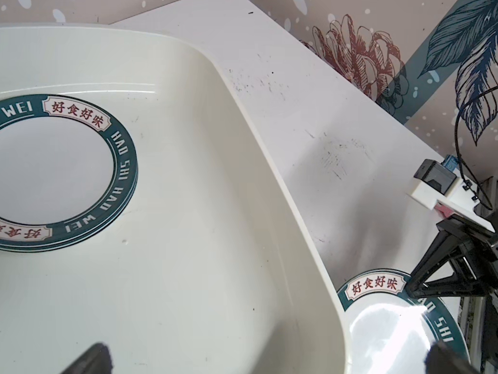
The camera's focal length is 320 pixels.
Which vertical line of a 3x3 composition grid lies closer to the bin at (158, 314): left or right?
left

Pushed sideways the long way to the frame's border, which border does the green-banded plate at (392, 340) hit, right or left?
left

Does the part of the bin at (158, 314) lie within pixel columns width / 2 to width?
no

